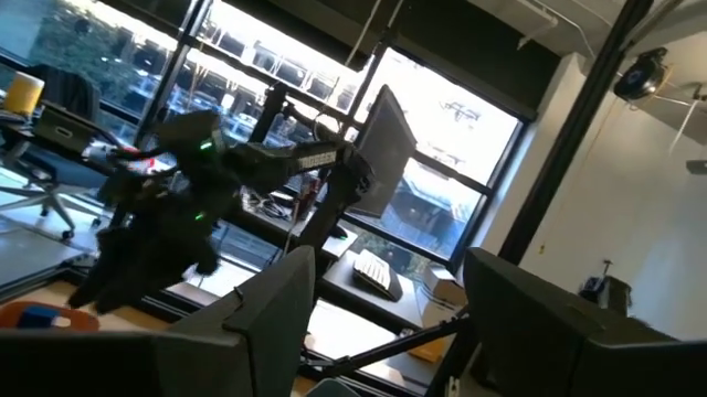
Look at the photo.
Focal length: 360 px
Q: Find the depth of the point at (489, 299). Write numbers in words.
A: Nine centimetres.
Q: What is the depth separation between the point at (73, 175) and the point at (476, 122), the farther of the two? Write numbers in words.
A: One hundred eight centimetres.
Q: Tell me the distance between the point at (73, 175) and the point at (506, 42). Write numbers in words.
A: Three hundred eighty-four centimetres.
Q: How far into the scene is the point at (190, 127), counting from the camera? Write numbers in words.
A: Forty-one centimetres.
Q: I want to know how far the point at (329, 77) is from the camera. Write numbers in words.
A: Three hundred forty-three centimetres.
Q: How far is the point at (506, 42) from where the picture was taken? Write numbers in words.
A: Three hundred forty-three centimetres.
